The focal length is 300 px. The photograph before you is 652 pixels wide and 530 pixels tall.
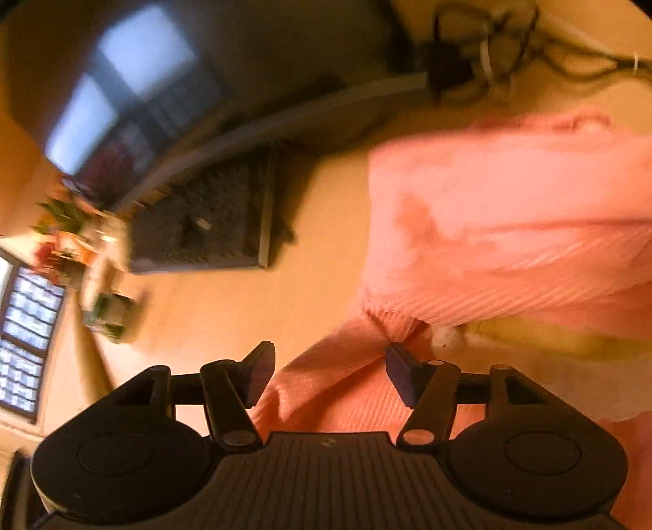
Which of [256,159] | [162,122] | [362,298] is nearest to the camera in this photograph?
[362,298]

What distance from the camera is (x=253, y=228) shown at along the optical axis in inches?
10.70

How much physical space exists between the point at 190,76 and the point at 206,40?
3.8 cm

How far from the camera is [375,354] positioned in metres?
0.142

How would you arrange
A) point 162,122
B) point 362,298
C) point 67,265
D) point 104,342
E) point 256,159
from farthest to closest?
point 67,265 → point 104,342 → point 256,159 → point 162,122 → point 362,298

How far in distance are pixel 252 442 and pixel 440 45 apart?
1.096 ft

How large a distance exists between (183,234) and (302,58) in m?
0.278

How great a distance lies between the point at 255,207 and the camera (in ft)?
0.900

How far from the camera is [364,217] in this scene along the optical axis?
243 mm

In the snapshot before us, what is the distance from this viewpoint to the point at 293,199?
30.8 centimetres

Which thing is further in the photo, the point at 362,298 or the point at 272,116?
the point at 272,116

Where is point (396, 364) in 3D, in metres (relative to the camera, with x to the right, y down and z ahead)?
(0.024, 0.032, 0.108)

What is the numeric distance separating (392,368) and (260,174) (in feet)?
0.759

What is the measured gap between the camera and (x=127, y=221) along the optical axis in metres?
0.537

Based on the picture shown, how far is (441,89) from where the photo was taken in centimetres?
25.1

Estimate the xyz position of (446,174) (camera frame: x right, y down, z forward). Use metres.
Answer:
(0.063, -0.056, 0.153)

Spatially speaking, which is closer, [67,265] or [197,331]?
[197,331]

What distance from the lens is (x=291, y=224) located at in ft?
0.955

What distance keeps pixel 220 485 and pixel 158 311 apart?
40.9 cm

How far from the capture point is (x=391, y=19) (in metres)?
0.097

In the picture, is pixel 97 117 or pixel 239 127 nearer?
pixel 239 127

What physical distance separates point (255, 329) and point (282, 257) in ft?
0.228

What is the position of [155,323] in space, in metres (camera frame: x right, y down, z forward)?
(-0.245, 0.065, 0.376)
